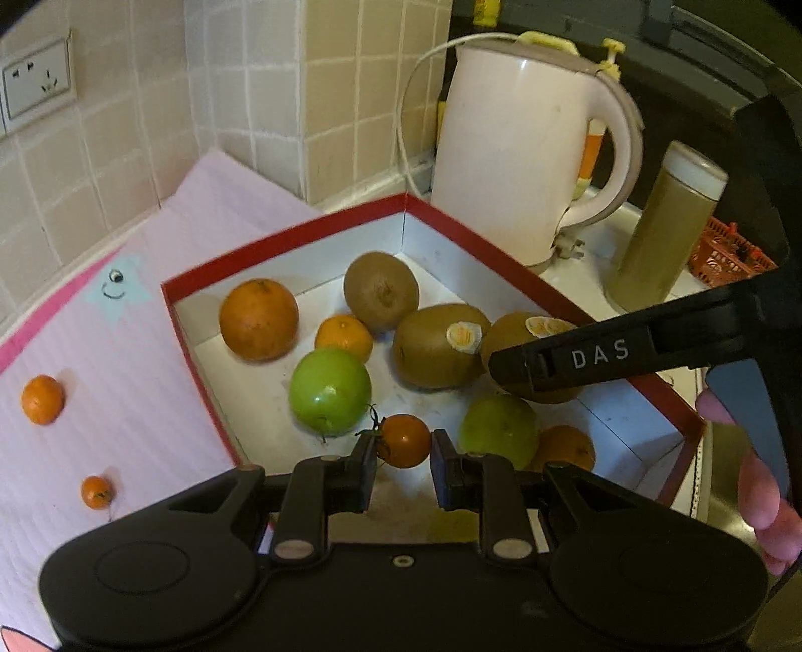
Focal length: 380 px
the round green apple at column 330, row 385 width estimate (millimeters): 47
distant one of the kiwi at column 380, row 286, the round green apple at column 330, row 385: kiwi
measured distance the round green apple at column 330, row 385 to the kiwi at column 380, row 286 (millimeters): 80
